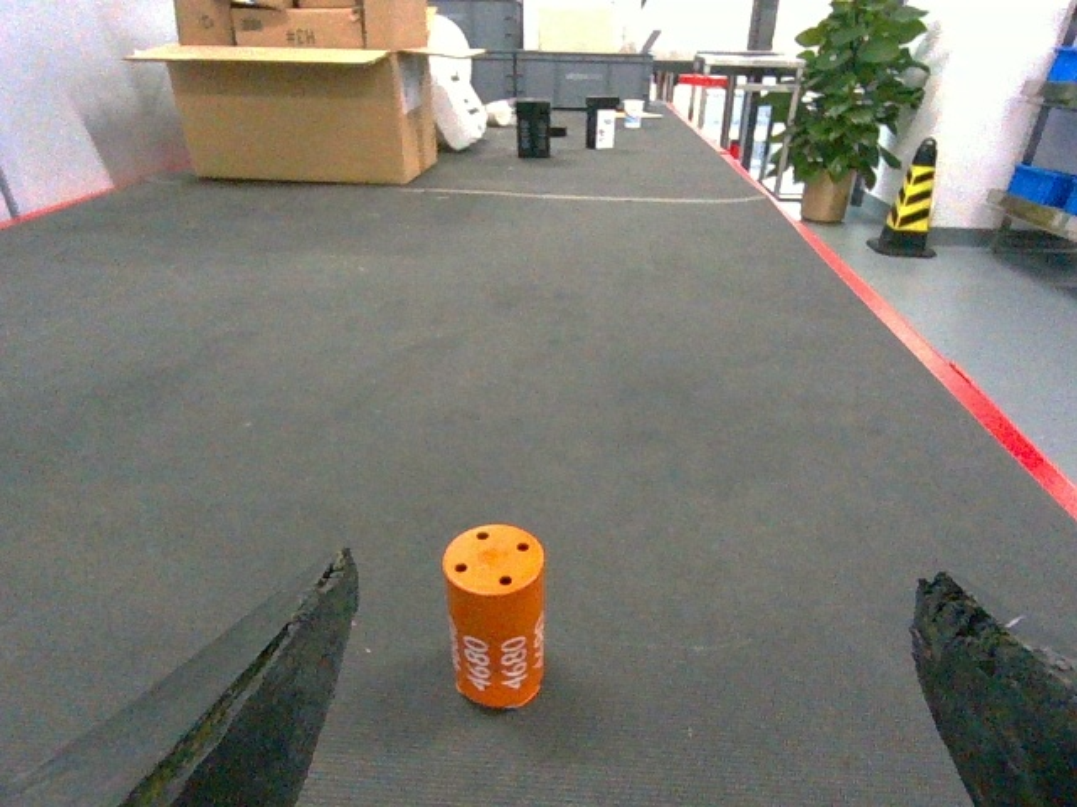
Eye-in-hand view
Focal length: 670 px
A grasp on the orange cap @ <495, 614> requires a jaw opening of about 1.7 inches.
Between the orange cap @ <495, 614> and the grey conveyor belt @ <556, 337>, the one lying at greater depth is the grey conveyor belt.
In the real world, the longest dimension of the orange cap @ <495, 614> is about 3.5 inches.
